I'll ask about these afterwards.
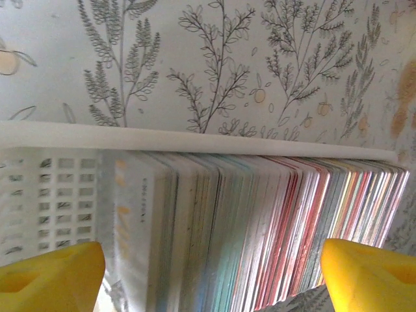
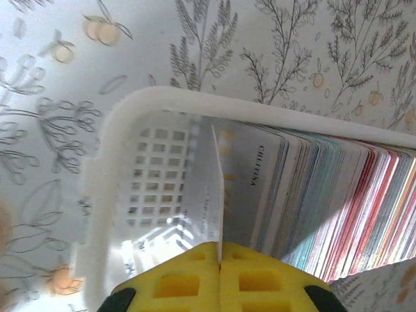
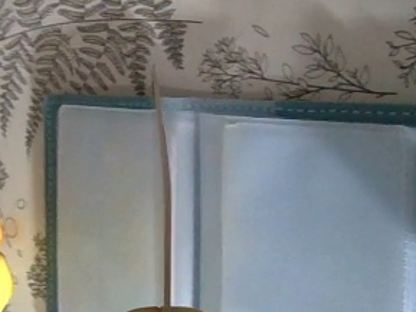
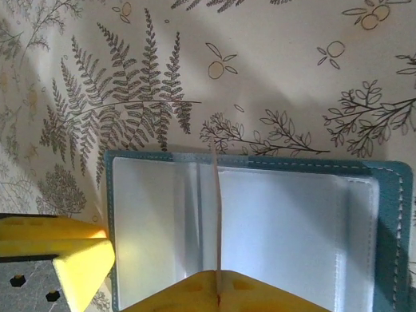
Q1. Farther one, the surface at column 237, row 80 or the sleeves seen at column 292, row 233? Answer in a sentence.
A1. Of the surface at column 237, row 80 and the sleeves seen at column 292, row 233, the more distant from the viewpoint is the surface at column 237, row 80.

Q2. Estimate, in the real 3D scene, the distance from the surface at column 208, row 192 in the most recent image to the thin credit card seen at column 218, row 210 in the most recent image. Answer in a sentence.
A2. The vector from the surface at column 208, row 192 in the most recent image to the thin credit card seen at column 218, row 210 in the most recent image has a length of 0.9 cm.

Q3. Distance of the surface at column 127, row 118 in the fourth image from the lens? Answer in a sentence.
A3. The camera's distance to the surface at column 127, row 118 in the fourth image comes out to 18.0 cm.

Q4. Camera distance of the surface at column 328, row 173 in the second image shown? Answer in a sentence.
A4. From the lens, the surface at column 328, row 173 in the second image shown is about 12.4 cm away.

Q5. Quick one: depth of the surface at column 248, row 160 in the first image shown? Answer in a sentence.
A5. The camera depth at the surface at column 248, row 160 in the first image shown is 11.7 cm.

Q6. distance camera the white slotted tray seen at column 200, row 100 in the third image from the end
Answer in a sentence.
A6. The white slotted tray seen at column 200, row 100 in the third image from the end has a depth from the camera of 10.6 cm.

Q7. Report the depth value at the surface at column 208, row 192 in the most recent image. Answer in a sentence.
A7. The camera sees the surface at column 208, row 192 in the most recent image at a depth of 13.6 cm.

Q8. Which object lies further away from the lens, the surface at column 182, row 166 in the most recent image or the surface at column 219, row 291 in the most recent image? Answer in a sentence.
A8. Of the surface at column 182, row 166 in the most recent image and the surface at column 219, row 291 in the most recent image, the more distant from the viewpoint is the surface at column 182, row 166 in the most recent image.

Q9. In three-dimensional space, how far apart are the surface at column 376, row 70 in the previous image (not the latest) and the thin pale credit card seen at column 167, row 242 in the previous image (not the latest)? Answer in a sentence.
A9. The 3D distance between the surface at column 376, row 70 in the previous image (not the latest) and the thin pale credit card seen at column 167, row 242 in the previous image (not the latest) comes to 7.8 cm.

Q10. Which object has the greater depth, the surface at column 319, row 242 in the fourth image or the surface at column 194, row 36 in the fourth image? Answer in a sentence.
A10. Ranking the surface at column 319, row 242 in the fourth image and the surface at column 194, row 36 in the fourth image by depth, the farther comes out as the surface at column 194, row 36 in the fourth image.

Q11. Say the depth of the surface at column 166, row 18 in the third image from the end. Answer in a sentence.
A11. The camera sees the surface at column 166, row 18 in the third image from the end at a depth of 12.5 cm.

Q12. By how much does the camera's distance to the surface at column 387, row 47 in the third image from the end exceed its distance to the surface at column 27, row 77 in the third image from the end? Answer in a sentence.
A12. Along the depth axis, the surface at column 387, row 47 in the third image from the end lies beyond the surface at column 27, row 77 in the third image from the end by 8.7 cm.

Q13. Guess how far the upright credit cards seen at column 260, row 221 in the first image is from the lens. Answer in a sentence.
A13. The upright credit cards seen at column 260, row 221 in the first image sits 11.6 cm from the camera.

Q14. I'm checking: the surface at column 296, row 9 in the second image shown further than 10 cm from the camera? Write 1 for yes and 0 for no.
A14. 1

